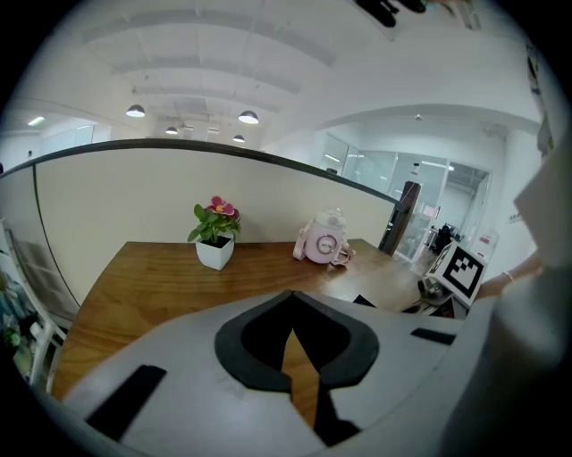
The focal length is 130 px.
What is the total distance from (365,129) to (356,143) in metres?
0.48

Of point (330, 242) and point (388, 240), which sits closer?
point (330, 242)

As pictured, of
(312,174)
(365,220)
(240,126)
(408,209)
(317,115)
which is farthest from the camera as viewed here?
(240,126)

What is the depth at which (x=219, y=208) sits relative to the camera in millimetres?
263

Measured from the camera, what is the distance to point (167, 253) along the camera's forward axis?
10.60 inches

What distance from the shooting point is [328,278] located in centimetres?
34.1

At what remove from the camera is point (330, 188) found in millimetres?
479

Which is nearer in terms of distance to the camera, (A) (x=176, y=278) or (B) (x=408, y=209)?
(A) (x=176, y=278)

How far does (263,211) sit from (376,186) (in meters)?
3.84

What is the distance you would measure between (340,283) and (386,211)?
681mm

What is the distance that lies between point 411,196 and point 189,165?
1652 mm

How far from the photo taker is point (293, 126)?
3028 mm

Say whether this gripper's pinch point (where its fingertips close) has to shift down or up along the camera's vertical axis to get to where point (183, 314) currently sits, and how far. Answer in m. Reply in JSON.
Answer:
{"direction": "down", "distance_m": 0.093}

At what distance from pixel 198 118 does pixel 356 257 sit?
19.729ft

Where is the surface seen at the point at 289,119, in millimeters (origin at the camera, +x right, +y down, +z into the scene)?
(8, -2915, 3119)

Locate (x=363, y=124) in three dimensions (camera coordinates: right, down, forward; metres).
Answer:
(2.028, -2.756, 2.875)

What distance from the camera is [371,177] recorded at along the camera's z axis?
3.30 metres

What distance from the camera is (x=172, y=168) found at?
252 millimetres

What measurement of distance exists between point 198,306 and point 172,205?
0.26 meters

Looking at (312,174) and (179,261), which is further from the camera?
(312,174)

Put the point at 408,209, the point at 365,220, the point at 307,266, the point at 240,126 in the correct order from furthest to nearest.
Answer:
the point at 240,126, the point at 408,209, the point at 365,220, the point at 307,266

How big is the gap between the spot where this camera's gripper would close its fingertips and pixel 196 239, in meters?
0.24

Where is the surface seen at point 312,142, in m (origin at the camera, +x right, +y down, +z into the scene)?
(0.525, -1.860, 2.705)

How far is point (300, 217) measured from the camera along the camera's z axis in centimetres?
47.1

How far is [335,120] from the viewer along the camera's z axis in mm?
1993

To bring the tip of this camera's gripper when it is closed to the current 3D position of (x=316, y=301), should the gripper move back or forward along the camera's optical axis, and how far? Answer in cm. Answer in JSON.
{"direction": "back", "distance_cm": 2.0}

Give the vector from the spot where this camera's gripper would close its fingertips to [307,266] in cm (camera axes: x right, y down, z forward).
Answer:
(4.4, 6.5, 26.3)
